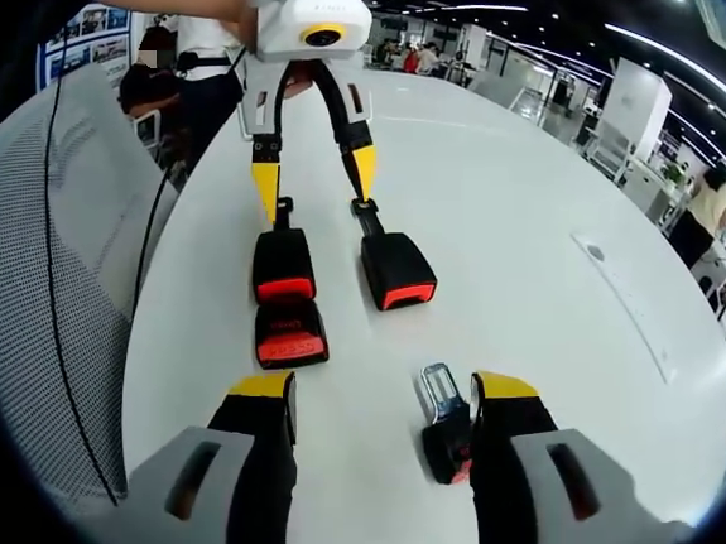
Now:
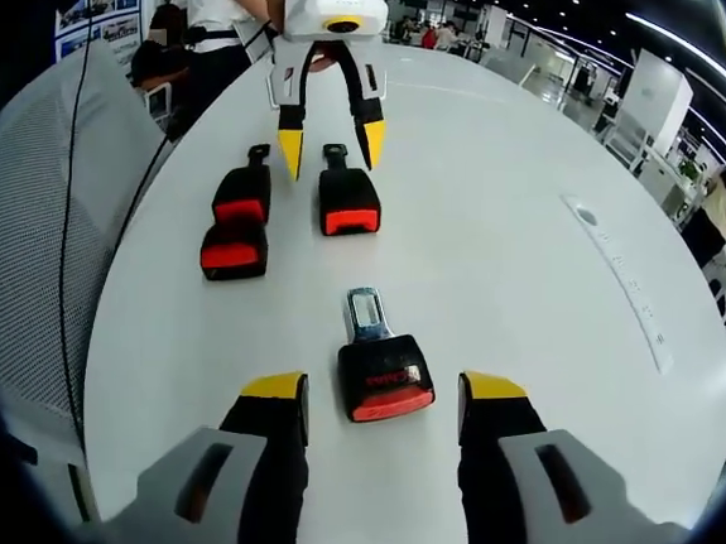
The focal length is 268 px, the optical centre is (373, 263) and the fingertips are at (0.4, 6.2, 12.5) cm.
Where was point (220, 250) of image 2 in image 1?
[278, 342]
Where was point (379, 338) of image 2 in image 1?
[452, 409]
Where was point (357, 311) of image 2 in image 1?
[434, 387]
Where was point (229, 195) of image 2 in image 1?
[270, 271]
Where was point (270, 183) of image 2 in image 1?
[309, 252]
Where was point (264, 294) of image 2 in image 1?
[330, 381]
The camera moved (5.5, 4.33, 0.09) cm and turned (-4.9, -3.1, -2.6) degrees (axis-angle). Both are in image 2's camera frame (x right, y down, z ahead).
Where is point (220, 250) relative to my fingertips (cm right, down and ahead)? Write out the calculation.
Same point in image 1: (278, 342)
Lens distortion: too large to triangulate
Estimated depth ≈ 16.8 cm
Right of the camera ≈ -10.9 cm
Down from the camera ≈ -0.9 cm
From the fingertips = (right, down, depth) − fingertips = (-10.9, -0.9, 16.8) − (0.4, 6.2, 12.5) = (-11.3, -7.1, 4.3) cm
If I closed now, would that point be between the fingertips? no
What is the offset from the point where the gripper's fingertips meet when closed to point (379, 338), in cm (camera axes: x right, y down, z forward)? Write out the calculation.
Same point in image 1: (452, 409)
Lens distortion: too large to triangulate
Estimated depth ≈ 16.0 cm
Right of the camera ≈ 0.3 cm
Down from the camera ≈ 4.7 cm
From the fingertips = (right, down, depth) − fingertips = (0.3, 4.7, 16.0) − (0.4, 6.2, 12.5) = (-0.1, -1.5, 3.5) cm
If I closed now, would that point be between the fingertips? no
